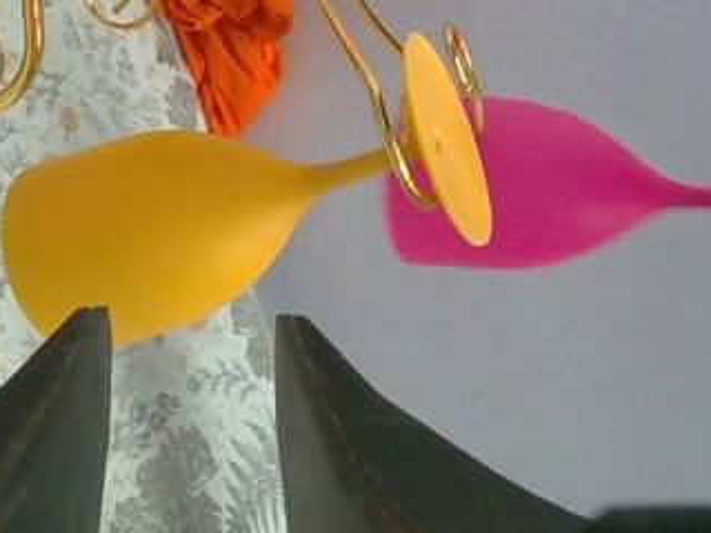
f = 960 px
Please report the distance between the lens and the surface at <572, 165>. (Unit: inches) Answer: 16.6 in
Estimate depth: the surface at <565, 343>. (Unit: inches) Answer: 35.6 in
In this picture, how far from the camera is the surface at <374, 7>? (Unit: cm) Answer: 91.2 cm
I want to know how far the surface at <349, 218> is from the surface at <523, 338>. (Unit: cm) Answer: 19.8 cm
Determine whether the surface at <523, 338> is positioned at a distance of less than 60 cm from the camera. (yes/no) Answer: no
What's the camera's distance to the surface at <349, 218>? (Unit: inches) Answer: 37.6 in
